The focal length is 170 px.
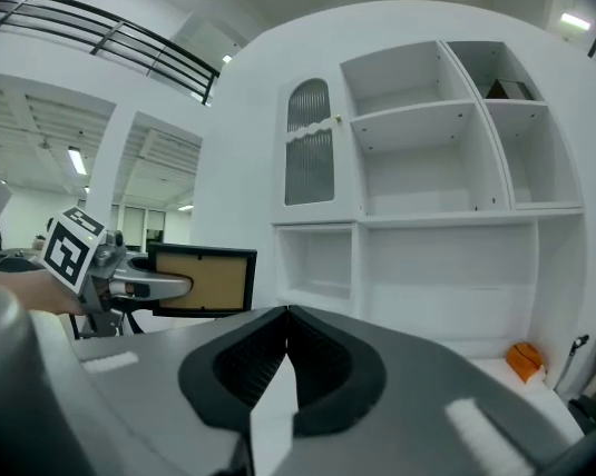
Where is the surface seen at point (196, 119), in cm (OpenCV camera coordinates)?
(-116.2, -135.7, 147.9)

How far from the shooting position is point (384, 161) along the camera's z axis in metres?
0.619

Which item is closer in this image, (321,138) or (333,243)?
(321,138)

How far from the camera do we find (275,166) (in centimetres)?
59.7

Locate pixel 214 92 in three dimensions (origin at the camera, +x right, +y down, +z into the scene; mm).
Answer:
(-1102, -1927, 1627)

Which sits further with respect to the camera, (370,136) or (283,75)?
(283,75)

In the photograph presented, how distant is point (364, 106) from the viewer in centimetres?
64.5

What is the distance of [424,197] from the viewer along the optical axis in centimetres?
54.0

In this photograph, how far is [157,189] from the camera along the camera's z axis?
3593 millimetres

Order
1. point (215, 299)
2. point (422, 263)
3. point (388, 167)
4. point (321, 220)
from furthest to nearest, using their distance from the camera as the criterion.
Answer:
point (388, 167) > point (422, 263) > point (321, 220) > point (215, 299)

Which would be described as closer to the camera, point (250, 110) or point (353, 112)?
point (353, 112)

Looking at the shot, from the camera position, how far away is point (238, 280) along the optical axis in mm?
247

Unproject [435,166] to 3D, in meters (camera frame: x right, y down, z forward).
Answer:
(0.528, -0.265, 0.512)

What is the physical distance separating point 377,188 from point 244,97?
1.444 metres

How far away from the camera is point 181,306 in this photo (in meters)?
0.210

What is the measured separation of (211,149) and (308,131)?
1394mm

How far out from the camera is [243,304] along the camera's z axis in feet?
0.844

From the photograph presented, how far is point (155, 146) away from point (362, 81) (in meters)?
2.705

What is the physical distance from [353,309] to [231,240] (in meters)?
0.963

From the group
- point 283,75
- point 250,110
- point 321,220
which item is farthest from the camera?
point 250,110

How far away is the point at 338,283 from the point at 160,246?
663 mm

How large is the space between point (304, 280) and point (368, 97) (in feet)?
3.059

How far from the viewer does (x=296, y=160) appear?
21.59 inches
